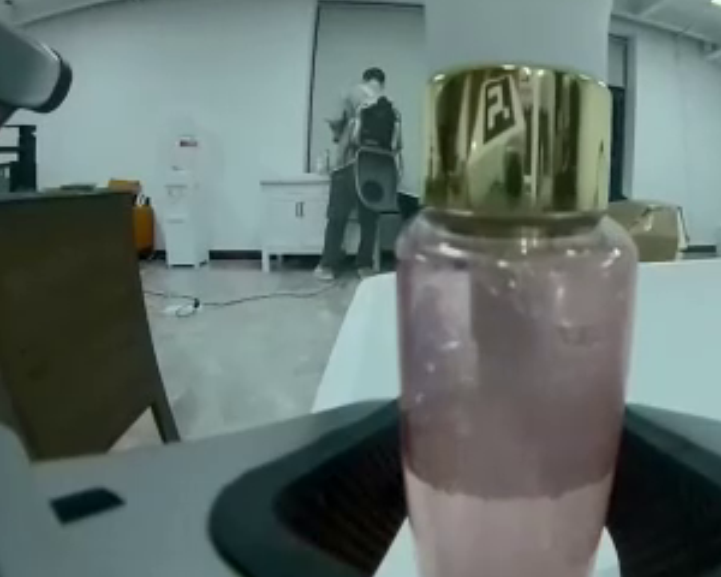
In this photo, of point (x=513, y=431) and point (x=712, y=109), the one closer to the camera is point (x=513, y=431).
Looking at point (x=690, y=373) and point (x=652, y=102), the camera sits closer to point (x=690, y=373).
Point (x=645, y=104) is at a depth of 2.7 meters.
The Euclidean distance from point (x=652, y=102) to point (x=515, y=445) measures 4.4 meters.
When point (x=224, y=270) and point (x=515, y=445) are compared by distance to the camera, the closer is point (x=515, y=445).
